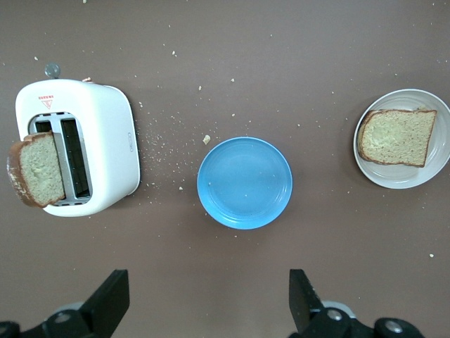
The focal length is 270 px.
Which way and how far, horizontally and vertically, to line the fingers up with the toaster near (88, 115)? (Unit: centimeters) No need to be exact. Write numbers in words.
Left: twenty-one centimetres and up: thirteen centimetres
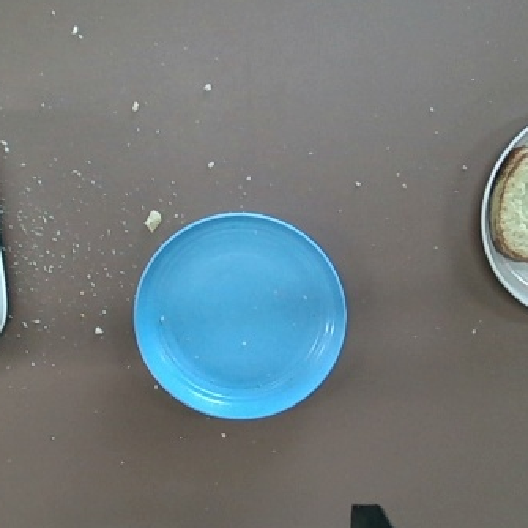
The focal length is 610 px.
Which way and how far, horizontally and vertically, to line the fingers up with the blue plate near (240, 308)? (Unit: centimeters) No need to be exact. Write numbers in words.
Right: four centimetres and up: one centimetre
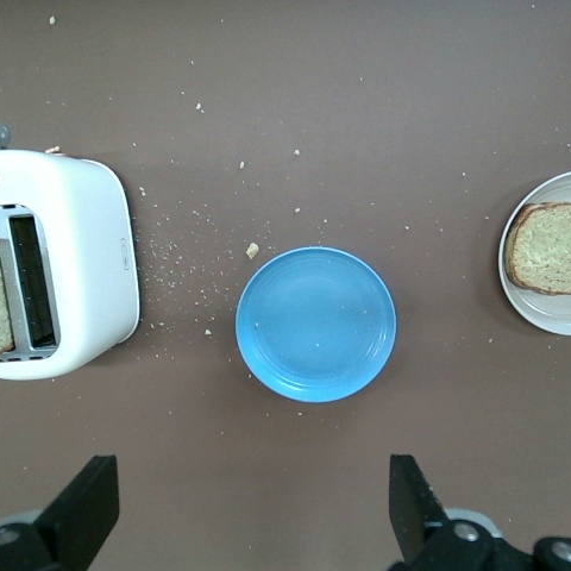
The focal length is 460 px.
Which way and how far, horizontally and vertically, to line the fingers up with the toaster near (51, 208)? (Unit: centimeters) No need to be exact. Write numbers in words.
Left: twenty-one centimetres and up: eleven centimetres
